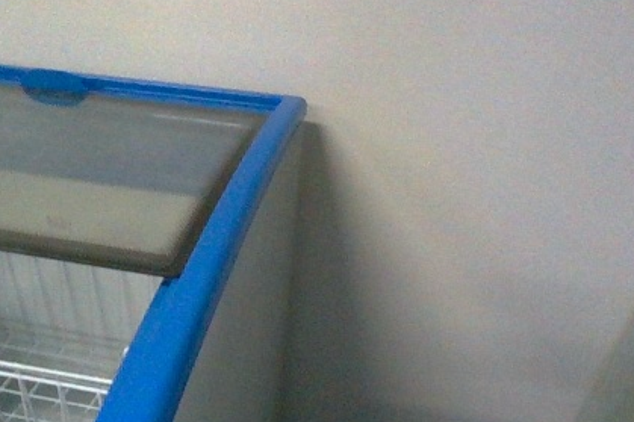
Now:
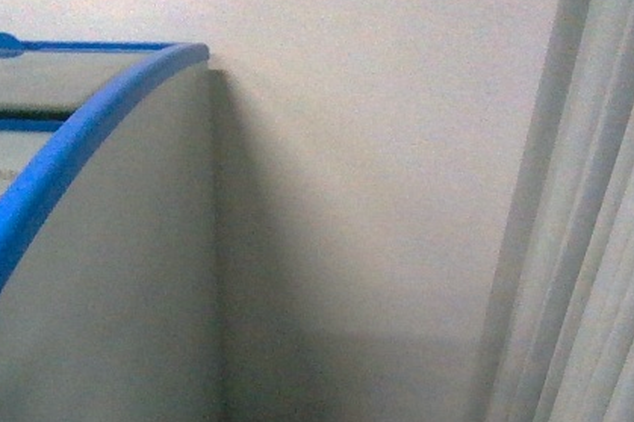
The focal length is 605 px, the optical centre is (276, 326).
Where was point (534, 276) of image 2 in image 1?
out of view
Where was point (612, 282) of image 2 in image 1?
out of view
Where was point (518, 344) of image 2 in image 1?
out of view
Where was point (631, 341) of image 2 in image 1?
out of view
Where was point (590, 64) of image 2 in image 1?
out of view
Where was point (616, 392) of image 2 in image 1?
out of view
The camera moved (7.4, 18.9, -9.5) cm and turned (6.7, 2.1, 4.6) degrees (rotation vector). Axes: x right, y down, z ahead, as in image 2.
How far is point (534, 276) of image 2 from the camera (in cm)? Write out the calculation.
Match in image 1: out of view, so can't triangulate
Estimated depth: about 66.3 cm
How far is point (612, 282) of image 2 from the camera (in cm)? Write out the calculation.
Match in image 1: out of view, so can't triangulate
Estimated depth: about 50.5 cm
